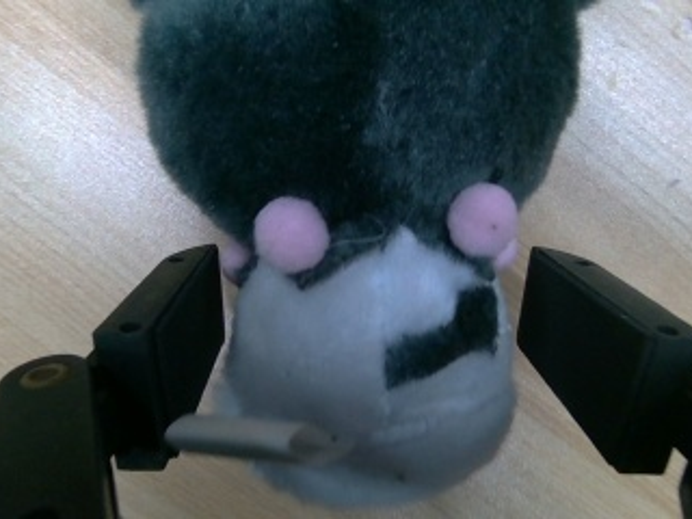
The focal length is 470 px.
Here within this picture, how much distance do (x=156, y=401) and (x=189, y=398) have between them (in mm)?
10

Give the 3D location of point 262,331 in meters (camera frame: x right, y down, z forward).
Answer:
(-0.011, 0.009, 0.059)

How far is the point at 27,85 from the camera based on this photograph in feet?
0.349

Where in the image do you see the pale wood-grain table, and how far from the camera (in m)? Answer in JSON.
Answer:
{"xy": [5, 195], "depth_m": 0.111}

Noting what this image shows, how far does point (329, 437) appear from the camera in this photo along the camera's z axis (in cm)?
5.6

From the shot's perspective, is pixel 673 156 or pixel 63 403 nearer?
pixel 63 403

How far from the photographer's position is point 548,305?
0.284 ft

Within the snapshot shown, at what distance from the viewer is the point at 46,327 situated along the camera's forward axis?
4.63 inches

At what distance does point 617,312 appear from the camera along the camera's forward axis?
0.229 feet

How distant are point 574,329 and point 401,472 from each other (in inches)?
1.48

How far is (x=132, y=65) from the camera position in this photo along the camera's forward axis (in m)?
0.105

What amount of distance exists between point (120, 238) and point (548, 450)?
0.120 metres

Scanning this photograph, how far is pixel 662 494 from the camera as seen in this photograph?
4.71 inches

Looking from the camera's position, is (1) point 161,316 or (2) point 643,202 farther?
(2) point 643,202

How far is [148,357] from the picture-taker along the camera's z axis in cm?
6.4

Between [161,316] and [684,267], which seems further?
[684,267]

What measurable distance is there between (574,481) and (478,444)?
0.073 m

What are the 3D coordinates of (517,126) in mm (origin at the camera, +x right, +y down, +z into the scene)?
(24, -19, 66)
